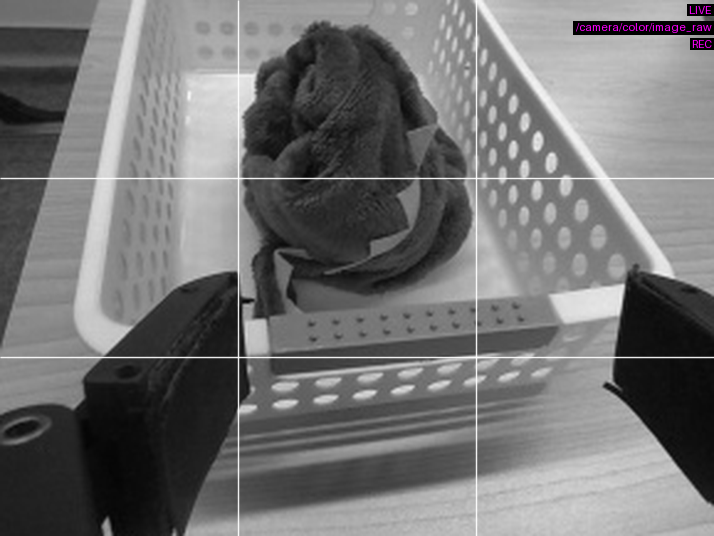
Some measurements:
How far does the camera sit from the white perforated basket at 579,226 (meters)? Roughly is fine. 0.20 m
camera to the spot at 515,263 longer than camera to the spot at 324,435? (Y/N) Y
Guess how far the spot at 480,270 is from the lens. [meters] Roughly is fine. 0.25 m
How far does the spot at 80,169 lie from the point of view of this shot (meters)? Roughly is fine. 0.28 m
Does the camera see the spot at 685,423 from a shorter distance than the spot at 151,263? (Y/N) Y
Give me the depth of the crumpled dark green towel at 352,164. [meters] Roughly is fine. 0.17 m
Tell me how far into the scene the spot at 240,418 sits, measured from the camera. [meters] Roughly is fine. 0.19 m
